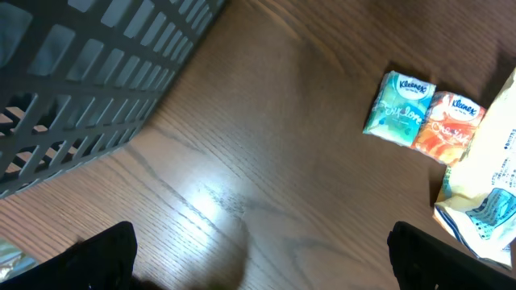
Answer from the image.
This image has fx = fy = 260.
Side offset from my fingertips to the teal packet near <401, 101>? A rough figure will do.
Should be 16 cm to the right.

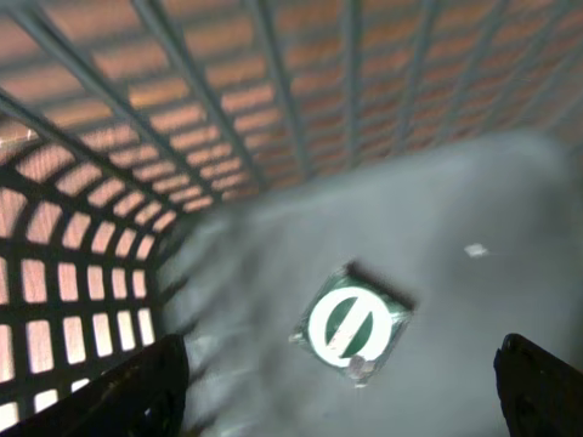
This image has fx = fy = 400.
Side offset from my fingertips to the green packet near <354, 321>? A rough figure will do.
Should be 1 cm to the right.

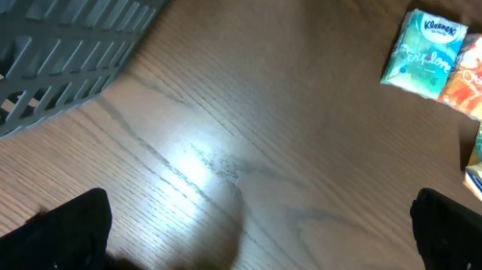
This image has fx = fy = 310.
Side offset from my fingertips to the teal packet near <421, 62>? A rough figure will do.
Should be 15 cm to the right.

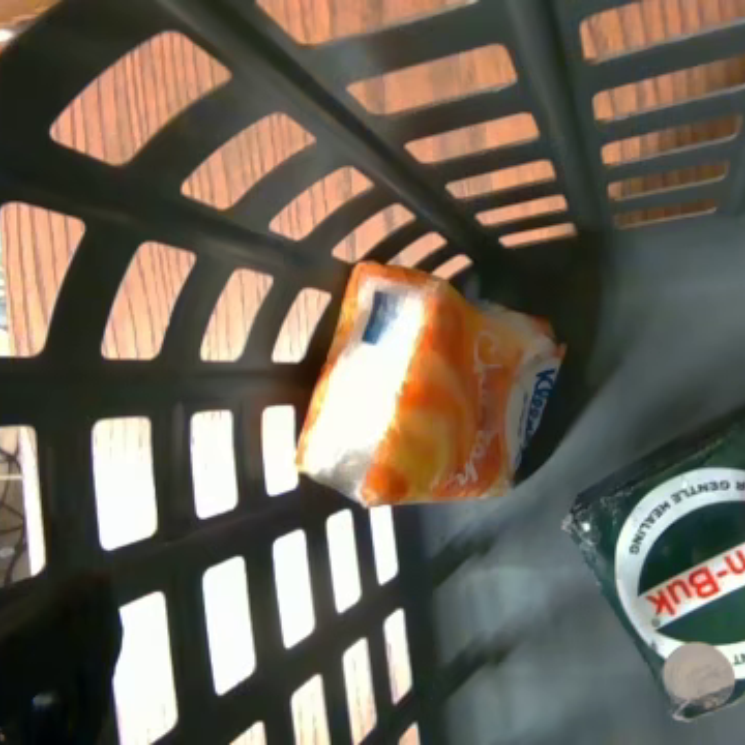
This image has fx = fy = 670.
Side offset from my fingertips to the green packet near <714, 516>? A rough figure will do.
Should be 7 cm to the right.

